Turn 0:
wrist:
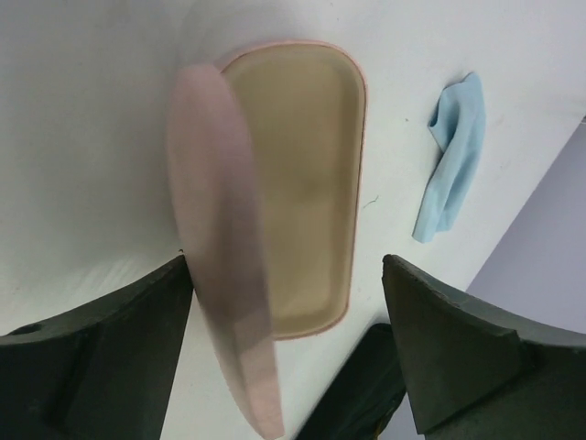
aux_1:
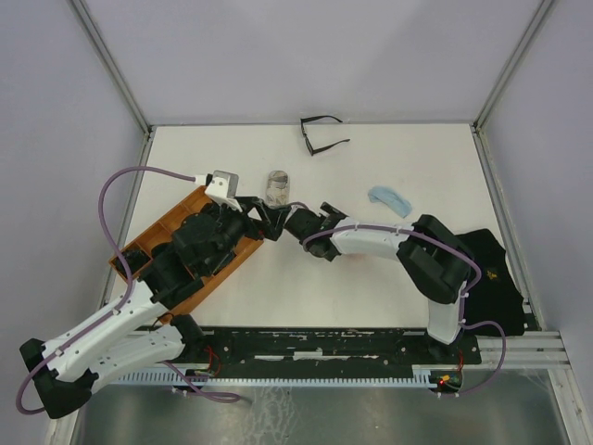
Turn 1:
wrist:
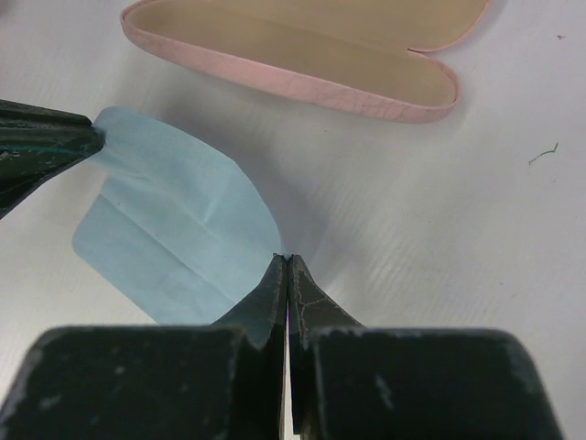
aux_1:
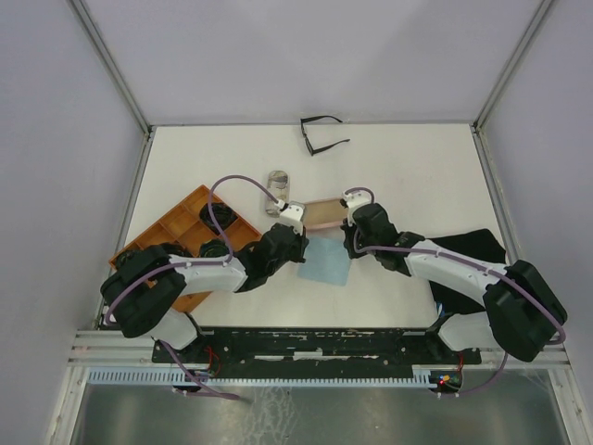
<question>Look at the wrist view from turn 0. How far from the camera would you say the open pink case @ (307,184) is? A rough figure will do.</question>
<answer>Around 19 centimetres.</answer>
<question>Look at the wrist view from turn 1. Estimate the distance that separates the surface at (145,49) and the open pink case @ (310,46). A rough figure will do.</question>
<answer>Around 8 centimetres.</answer>
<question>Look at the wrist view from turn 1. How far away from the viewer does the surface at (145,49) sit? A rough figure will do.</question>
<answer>Around 16 centimetres.</answer>
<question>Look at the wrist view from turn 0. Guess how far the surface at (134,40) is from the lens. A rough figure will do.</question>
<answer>Around 11 centimetres.</answer>
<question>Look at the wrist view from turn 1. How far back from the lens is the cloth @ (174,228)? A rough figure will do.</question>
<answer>Around 21 centimetres.</answer>
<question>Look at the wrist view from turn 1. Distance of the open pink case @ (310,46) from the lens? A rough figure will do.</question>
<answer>Around 19 centimetres.</answer>
